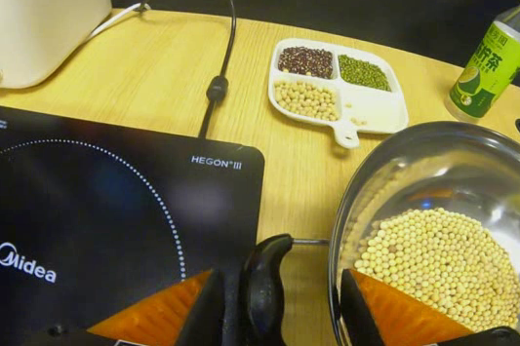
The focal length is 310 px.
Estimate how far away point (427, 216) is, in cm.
22.5
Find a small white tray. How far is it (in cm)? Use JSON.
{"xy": [372, 106], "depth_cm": 31.4}
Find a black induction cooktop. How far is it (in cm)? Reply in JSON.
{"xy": [82, 211], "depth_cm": 14.8}
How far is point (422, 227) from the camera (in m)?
0.218
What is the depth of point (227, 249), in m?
0.159
